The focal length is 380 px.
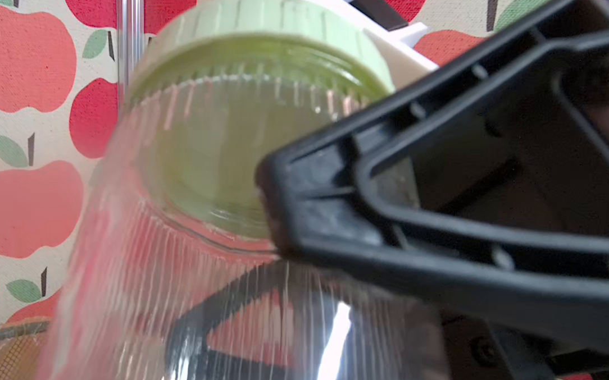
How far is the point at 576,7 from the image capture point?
8.3 cm

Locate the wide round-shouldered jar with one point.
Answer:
[214, 345]

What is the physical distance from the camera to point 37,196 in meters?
0.504

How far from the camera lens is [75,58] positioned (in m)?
0.548

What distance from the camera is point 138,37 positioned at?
63.8 cm

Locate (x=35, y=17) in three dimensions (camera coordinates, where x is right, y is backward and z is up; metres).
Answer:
(-0.381, -0.476, 0.232)

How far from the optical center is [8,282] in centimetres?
46.7

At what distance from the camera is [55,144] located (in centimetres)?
52.8

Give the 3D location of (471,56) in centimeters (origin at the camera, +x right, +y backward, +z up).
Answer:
(3.0, -8.1, 2.3)

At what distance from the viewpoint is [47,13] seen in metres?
0.495

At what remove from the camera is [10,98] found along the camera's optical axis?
1.479ft
